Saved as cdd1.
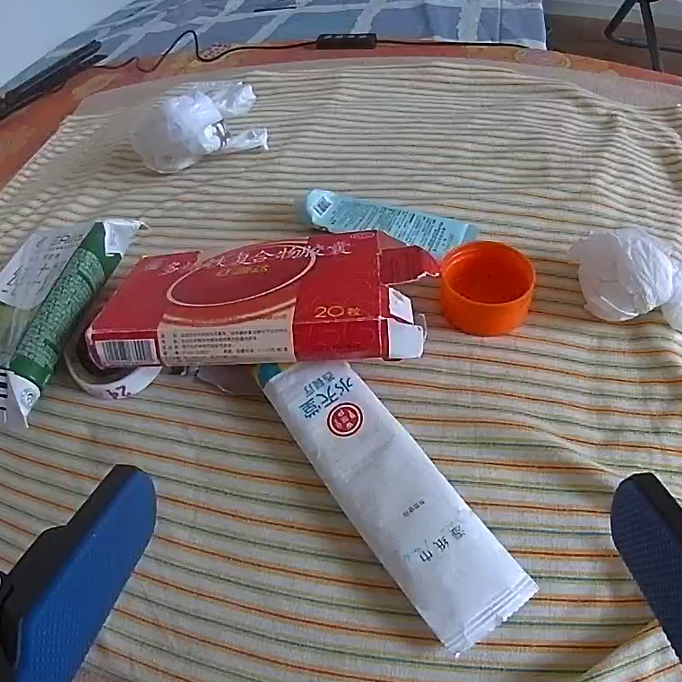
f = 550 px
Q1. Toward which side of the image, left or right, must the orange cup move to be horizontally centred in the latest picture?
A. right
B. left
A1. B.

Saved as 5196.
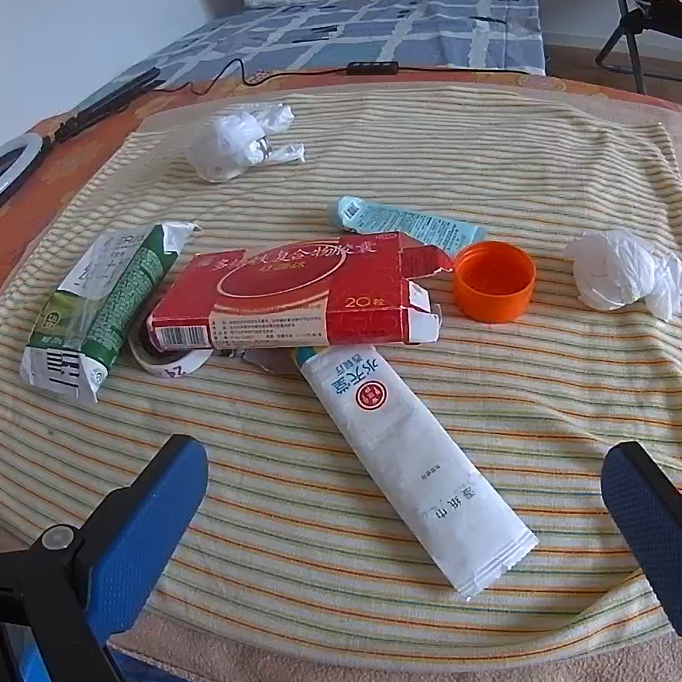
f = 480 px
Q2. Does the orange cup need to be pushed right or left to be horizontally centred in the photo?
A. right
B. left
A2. B.

